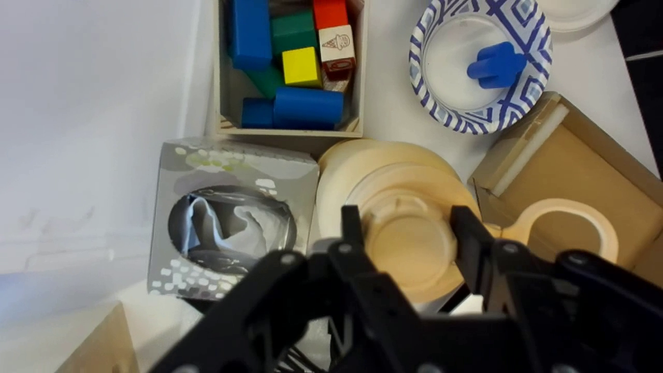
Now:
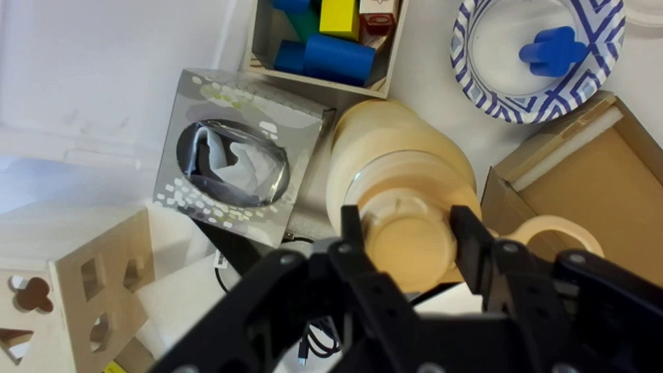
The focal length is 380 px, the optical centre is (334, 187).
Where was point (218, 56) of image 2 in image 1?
[183, 124]
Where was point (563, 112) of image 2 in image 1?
[520, 116]
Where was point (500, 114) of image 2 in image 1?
[467, 128]
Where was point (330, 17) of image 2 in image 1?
[294, 69]
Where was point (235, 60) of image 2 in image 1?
[200, 126]
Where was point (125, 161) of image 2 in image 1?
[96, 255]
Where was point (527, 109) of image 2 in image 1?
[488, 119]
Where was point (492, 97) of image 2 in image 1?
[455, 114]
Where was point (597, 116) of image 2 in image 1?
[549, 115]
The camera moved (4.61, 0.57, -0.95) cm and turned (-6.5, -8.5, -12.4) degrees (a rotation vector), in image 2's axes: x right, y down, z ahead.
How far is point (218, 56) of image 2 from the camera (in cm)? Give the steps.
In image 1: (183, 124)
Lens distortion: small
With the camera's turn undone = (183, 124) rotated by (6.5, 8.5, 12.4) degrees = (262, 58)
Shift in x = 262 - 218 = 44 px
Pixels from centre = 262 - 334 = -72 px
Depth = (focal length · move right - pixels from centre · move ahead) / shift = (380 · 4.61 - (-72) · (-0.95)) / 44 = (1751.8 - 68.4) / 44 = 1683.4 / 44 = 38.3 cm
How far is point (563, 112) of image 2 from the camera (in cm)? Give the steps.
In image 1: (520, 116)
Lens distortion: small
With the camera's turn undone = (520, 116) rotated by (6.5, 8.5, 12.4) degrees = (619, 115)
Shift in x = 619 - 563 = 56 px
Pixels from centre = 619 - 334 = 285 px
Depth = (focal length · move right - pixels from centre · move ahead) / shift = (380 · 4.61 - 285 · (-0.95)) / 56 = (1751.8 - (-270.75)) / 56 = 2022.55 / 56 = 36.1 cm
